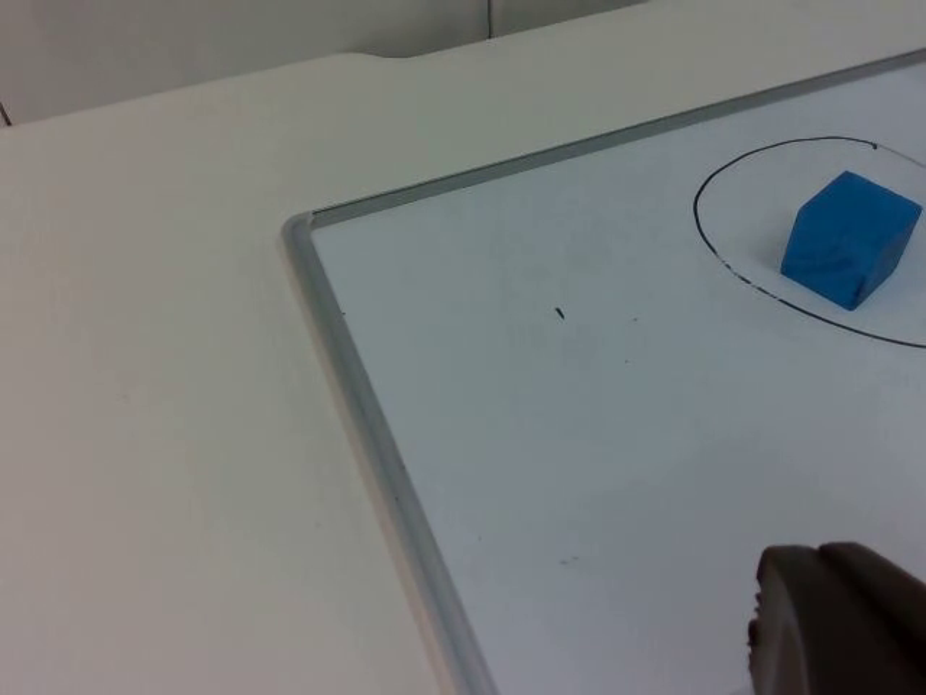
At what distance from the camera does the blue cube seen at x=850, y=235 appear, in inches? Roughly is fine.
Close to 20 inches.
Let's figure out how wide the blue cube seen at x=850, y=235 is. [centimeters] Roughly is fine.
About 6 centimeters, judging by the image.
